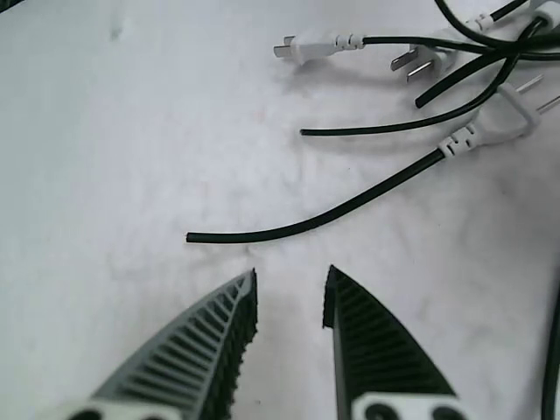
Question: Please estimate how far pixel (108,91) lies from pixel (342,361).
[A] 124 mm
[B] 269 mm
[C] 584 mm
Answer: B

Question: Please estimate how far pixel (459,333) lies from pixel (532,130).
[A] 171 mm
[B] 93 mm
Answer: B

Question: Please estimate how far pixel (42,309) lies from pixel (196,347).
[A] 117 mm
[B] 181 mm
Answer: B

Question: How far is pixel (532,130) from where the picture was taken?
[A] 36 mm
[B] 61 mm
[C] 172 mm
[D] 103 mm
Answer: C

Question: Let me know the depth of pixel (459,333).
[A] 153 mm
[B] 247 mm
Answer: A

Question: Tell me if pixel (196,347) is nearer to the camera than 60 mm.
[A] No
[B] Yes
Answer: A

Question: Looking at this photo, would you say pixel (342,361) is nearer to the camera than pixel (337,73)?
[A] No
[B] Yes
Answer: B

Question: Estimate how far from the lens pixel (108,91) is.
[A] 287 mm
[B] 468 mm
Answer: A

